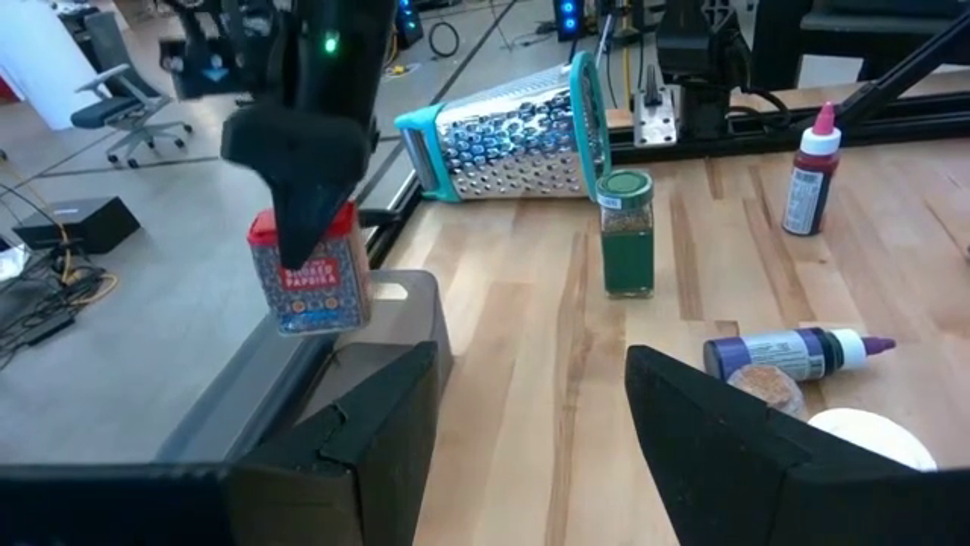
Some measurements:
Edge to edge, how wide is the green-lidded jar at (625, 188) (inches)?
1.6 inches
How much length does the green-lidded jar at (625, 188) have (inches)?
4.3 inches
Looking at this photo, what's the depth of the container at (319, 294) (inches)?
12.8 inches
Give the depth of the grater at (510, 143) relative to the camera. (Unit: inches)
21.2 inches
